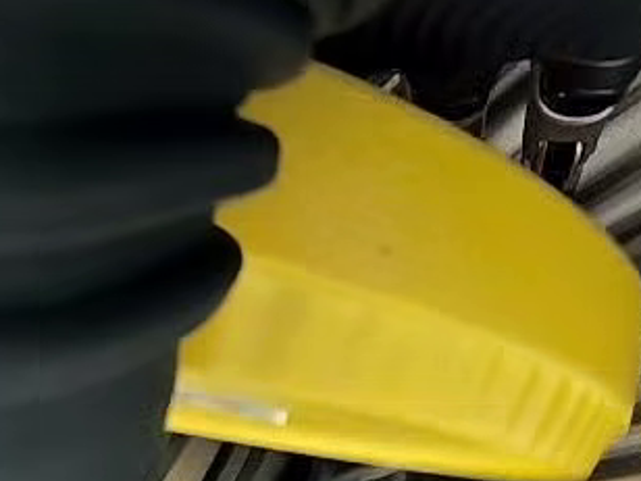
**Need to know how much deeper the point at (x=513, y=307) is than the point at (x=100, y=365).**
2.6 centimetres behind.

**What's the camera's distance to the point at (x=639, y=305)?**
That's 11.1 centimetres.

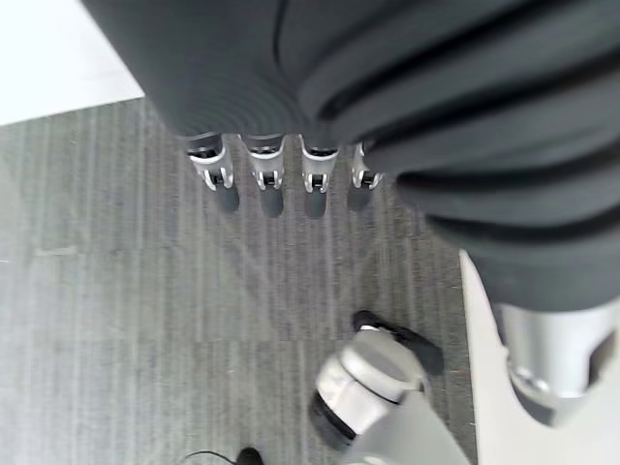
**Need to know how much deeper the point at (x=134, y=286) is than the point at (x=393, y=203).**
10.8 centimetres behind.

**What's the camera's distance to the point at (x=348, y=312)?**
That's 65.3 centimetres.

